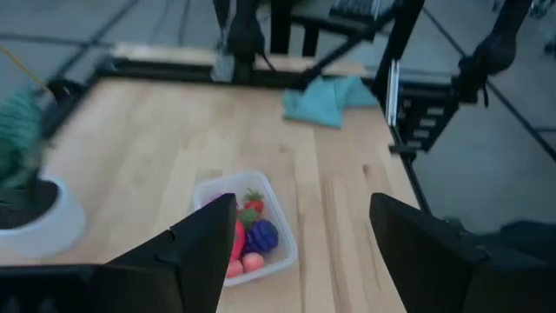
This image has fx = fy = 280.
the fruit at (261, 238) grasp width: 46mm
